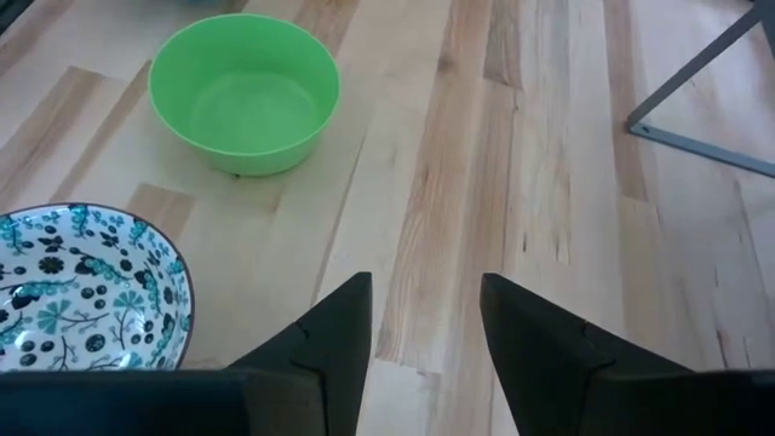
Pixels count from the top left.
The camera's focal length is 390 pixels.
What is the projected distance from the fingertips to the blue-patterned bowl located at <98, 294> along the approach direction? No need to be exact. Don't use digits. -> nine centimetres
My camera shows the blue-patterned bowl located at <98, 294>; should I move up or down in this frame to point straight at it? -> down
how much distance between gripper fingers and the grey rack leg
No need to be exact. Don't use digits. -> thirty-eight centimetres
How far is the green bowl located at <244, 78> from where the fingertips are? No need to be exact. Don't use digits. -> twenty-six centimetres
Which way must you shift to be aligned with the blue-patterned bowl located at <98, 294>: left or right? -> left
